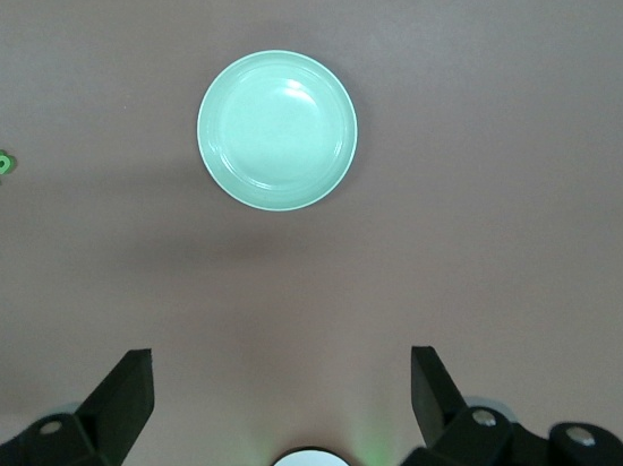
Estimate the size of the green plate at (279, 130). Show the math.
Physical size ≈ 19.8 cm
Edge pixels: (277, 50), (277, 210)
Apparent size = 210 - 50 = 160 px
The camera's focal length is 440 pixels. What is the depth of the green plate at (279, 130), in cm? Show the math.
Depth = focal length * physical size / apparent size = 440 * 19.8 / 160 = 54.5 cm
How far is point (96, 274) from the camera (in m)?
0.613
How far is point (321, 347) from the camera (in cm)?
63.2
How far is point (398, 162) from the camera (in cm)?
57.1
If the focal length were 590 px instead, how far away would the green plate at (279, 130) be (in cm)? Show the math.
Depth = focal length * physical size / apparent size = 590 * 19.8 / 160 = 73.0 cm
